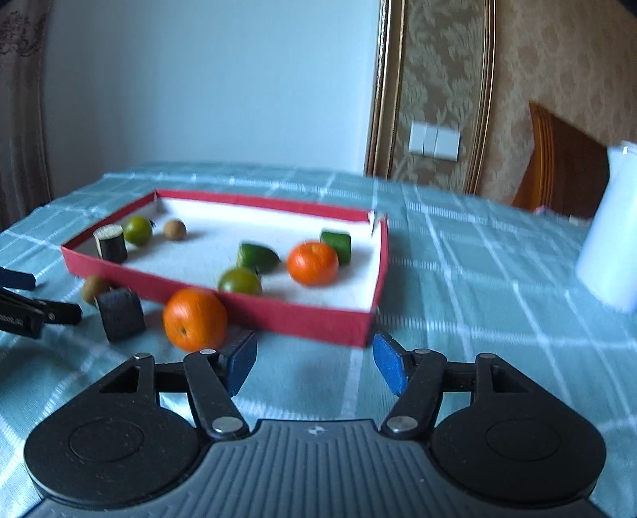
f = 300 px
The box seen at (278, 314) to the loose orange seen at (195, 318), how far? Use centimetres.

5.5 cm

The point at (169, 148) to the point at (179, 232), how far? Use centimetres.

71.2 cm

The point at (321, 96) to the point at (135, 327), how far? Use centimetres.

83.8 cm

